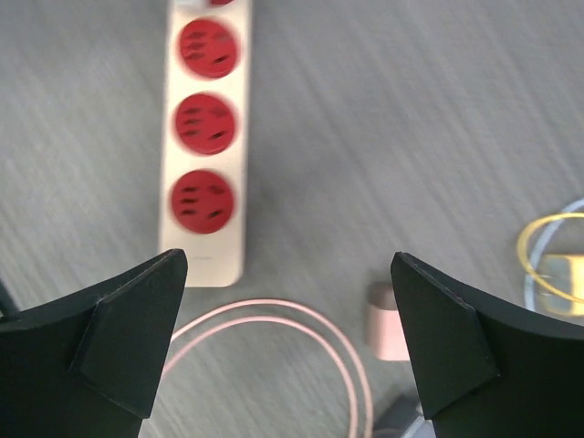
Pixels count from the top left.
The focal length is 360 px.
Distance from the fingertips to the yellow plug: 21.8 centimeters.
